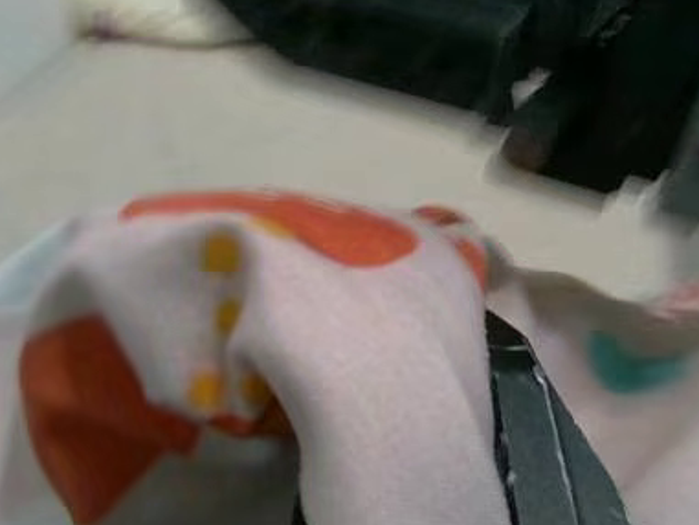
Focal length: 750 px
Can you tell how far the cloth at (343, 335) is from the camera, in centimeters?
Roughly 6.7 cm.

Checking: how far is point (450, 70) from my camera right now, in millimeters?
That's 115 mm.

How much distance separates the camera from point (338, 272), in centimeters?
The camera is 7.2 cm from point (338, 272).

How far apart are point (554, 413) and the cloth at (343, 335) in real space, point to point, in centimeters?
2.4 cm

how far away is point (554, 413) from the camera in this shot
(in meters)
Depth: 0.075 m.

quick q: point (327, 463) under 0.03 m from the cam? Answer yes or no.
no

